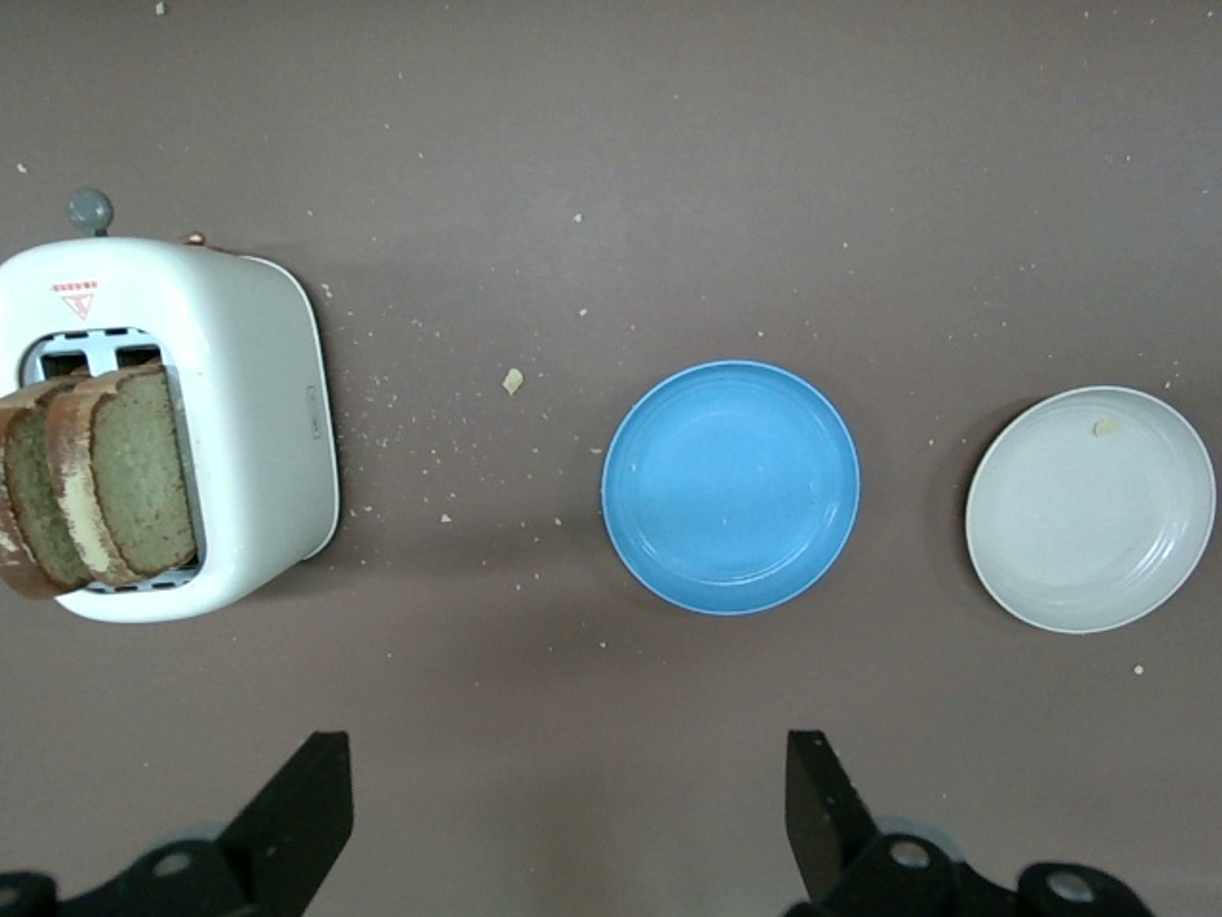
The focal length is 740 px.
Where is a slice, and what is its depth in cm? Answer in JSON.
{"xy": [111, 440], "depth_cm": 35.7}
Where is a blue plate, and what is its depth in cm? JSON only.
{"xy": [732, 478], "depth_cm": 58.2}
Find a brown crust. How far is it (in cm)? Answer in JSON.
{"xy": [27, 577], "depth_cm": 35.6}
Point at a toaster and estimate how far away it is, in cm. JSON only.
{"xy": [100, 304], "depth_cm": 40.1}
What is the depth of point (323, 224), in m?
0.551
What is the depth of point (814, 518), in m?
0.585
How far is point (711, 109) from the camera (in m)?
0.544
